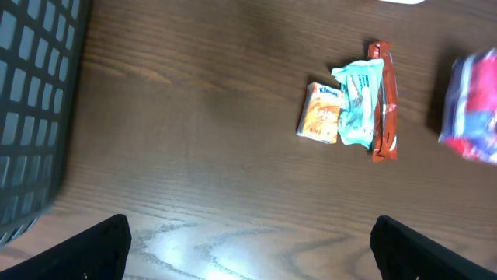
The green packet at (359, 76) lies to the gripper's right.
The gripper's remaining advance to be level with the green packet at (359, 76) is 27 centimeters.
